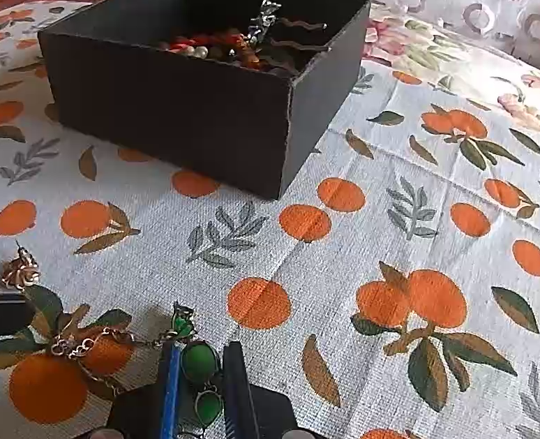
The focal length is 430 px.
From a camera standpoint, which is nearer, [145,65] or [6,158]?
[145,65]

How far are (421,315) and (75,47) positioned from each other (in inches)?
7.00

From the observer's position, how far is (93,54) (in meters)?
0.163

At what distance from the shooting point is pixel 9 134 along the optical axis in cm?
20.2

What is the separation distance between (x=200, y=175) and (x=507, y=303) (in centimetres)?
14.3

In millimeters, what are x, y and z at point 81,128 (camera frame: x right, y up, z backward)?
(-95, 48, -202)

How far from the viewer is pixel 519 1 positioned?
1507mm

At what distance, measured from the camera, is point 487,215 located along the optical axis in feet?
0.620

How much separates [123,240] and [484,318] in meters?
0.144

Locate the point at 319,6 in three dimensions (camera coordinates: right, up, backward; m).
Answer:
(0.033, 0.124, -0.228)

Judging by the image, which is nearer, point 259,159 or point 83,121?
point 259,159

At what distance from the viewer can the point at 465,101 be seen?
10.28 inches

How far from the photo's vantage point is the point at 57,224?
161mm

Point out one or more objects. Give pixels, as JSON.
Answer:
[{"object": "green-stone necklace", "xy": [197, 367]}]

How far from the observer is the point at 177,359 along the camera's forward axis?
0.352ft

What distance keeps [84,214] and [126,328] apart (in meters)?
0.058

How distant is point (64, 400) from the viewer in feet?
0.367

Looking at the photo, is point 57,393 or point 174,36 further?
point 174,36
